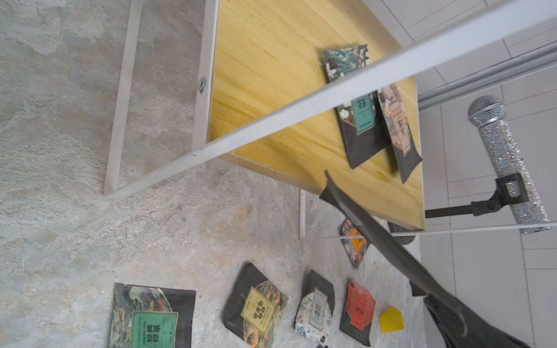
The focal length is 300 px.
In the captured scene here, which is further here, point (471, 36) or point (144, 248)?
point (144, 248)

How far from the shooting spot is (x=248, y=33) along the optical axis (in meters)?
0.19

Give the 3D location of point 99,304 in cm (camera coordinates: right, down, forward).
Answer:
(-15.5, 10.6, 23.2)

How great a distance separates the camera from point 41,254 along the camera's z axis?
20.9cm

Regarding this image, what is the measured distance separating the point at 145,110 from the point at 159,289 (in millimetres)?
171

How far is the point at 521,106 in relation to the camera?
0.76 meters

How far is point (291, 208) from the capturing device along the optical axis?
0.44 meters

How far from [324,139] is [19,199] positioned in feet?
0.78

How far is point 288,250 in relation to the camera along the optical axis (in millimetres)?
421

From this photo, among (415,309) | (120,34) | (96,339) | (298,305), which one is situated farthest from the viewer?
(415,309)

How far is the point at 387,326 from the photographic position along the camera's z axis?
0.56 metres

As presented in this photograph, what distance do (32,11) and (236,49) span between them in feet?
0.67

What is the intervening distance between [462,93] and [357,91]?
84.7cm

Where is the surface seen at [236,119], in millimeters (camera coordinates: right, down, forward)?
(-25, -28, 172)

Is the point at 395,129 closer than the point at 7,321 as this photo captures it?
No

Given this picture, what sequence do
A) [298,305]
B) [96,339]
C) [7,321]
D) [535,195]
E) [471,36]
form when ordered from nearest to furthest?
[471,36], [7,321], [96,339], [298,305], [535,195]

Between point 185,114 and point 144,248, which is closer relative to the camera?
point 144,248

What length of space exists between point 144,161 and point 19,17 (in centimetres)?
14.8

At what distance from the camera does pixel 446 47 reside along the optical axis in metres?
0.09

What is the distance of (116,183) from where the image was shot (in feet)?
0.86

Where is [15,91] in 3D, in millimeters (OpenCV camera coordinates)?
(-212, -63, 219)

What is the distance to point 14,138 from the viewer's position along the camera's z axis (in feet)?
0.69

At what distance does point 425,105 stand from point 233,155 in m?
0.84
